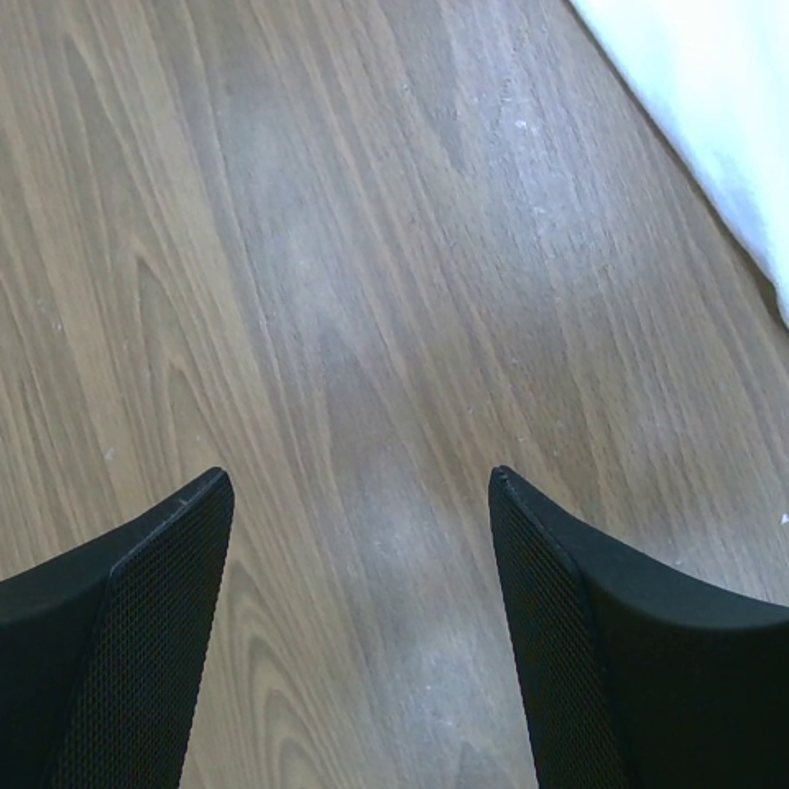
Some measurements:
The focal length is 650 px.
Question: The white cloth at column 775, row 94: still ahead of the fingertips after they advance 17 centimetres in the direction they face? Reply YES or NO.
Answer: NO.

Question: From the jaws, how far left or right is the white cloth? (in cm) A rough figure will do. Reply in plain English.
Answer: With respect to the gripper tips, the lateral displacement of the white cloth is 12 centimetres to the right.

